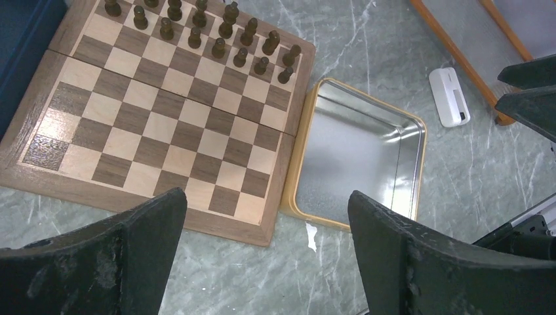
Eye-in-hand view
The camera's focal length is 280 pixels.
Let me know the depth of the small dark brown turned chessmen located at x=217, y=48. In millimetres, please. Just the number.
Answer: 338
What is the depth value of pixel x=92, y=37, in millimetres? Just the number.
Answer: 308
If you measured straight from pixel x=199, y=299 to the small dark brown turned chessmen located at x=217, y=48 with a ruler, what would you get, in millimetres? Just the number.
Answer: 296
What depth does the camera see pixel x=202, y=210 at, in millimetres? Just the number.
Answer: 319
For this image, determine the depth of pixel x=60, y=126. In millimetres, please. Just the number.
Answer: 285
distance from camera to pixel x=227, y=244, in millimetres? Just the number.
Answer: 346
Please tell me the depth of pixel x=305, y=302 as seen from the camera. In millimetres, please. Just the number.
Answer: 367
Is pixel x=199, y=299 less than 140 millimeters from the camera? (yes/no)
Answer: no
